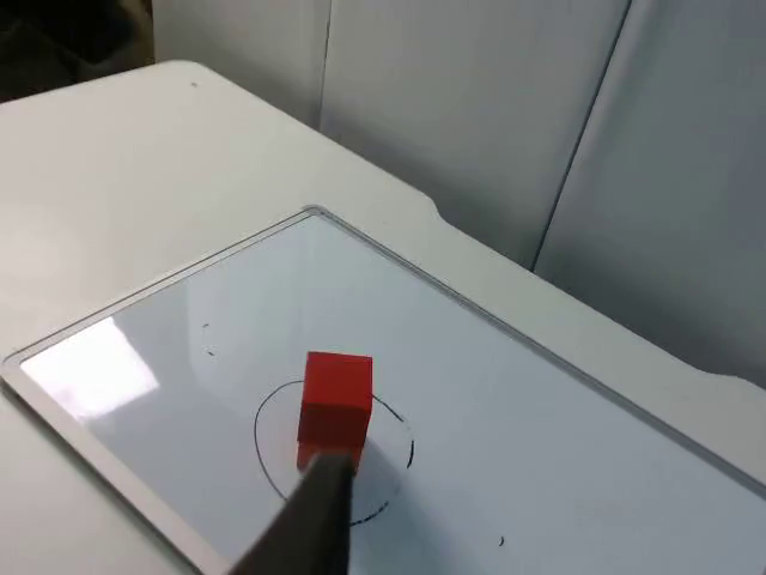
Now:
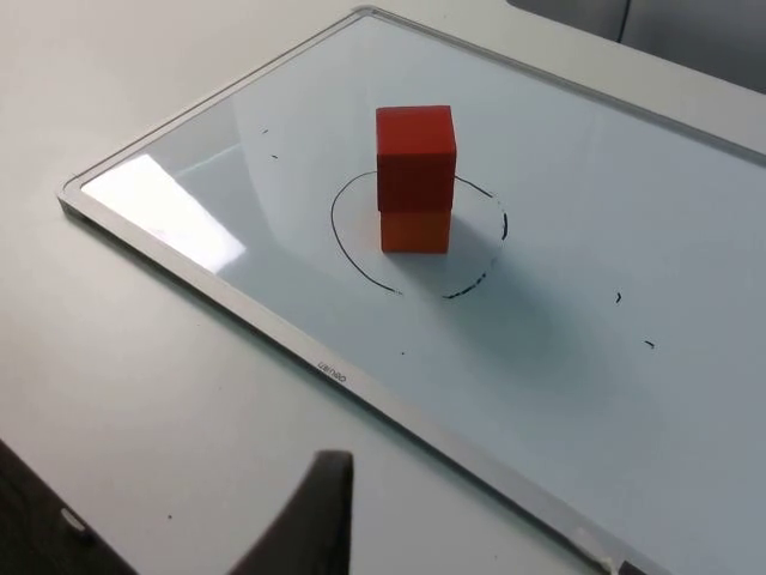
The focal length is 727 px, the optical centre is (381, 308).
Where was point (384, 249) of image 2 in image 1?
[299, 469]
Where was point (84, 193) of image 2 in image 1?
[22, 370]
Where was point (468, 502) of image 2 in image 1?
out of view
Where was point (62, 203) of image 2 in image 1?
[1, 378]
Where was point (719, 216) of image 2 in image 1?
[597, 467]
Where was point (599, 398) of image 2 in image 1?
out of view
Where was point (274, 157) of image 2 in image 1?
[212, 354]
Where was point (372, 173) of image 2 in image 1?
[300, 382]
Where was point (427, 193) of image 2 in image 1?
[343, 433]
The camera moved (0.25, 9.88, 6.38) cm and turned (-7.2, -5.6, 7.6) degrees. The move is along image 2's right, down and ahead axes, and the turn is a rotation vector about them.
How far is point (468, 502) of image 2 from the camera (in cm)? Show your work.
Match in image 1: out of view, so can't triangulate
Estimated depth ≈ 41.0 cm
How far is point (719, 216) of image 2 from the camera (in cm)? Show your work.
Match in image 1: (597, 467)
Lens distortion: small
With the camera's turn undone = (597, 467) rotated by (7.2, 5.6, -7.6) degrees = (686, 342)
Parallax in y = 342 - 216 = 126 px
Pixels from centre = 342 - 308 = 34 px
Depth = (focal length * move down - pixels from centre * move ahead) / parallax = (727 * 9.88 - 34 * 6.38) / 126 = (7182.76 - 216.92) / 126 = 6965.84 / 126 = 55.3 cm
